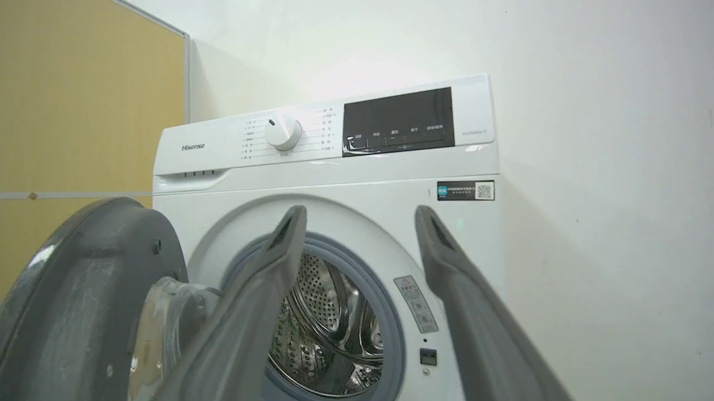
### So how far away from us is point column 568, row 175 in this picture? Answer in inches. Reply in plain English.
The picture puts point column 568, row 175 at a depth of 27.9 in.

### Looking at this photo, what's the depth of point column 179, row 86? Answer in inches. Reply in plain English.
Looking through the camera, point column 179, row 86 is about 43.4 in away.

### From this vantage point, how far off is point column 589, row 28? Answer in inches. Reply in plain English.
The depth of point column 589, row 28 is 26.9 in.

### Which of these two is further from the camera: point column 312, row 113, point column 99, row 120? Reply in plain English.
Of point column 312, row 113 and point column 99, row 120, the one farther from the camera is point column 99, row 120.

